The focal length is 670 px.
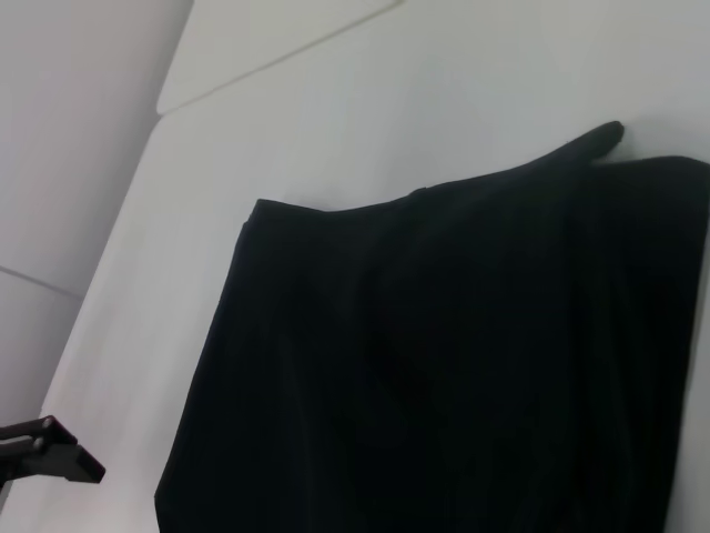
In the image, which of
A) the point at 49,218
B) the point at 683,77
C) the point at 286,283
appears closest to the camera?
the point at 683,77

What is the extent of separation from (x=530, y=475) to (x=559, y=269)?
80mm

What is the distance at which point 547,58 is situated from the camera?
1.091 feet

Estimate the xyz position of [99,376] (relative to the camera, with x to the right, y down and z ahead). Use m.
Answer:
(-0.237, 0.098, 0.613)

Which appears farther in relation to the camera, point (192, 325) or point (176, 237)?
point (176, 237)

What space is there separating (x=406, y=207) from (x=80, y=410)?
41.5 cm

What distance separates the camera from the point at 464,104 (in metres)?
0.367

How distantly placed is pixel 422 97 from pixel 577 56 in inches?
4.07

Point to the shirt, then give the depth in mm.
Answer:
[443,365], 295 mm

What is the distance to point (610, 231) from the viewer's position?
0.258 m

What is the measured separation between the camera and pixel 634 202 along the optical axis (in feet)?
0.844

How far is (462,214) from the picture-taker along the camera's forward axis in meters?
0.319

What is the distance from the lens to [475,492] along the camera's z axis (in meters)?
0.261

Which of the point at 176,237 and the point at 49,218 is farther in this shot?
the point at 49,218

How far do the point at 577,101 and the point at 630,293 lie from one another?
10.5 cm

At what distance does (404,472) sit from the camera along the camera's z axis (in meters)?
0.287

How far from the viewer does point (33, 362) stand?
74.9 centimetres

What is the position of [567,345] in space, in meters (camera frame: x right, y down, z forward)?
(0.077, 0.029, 0.254)
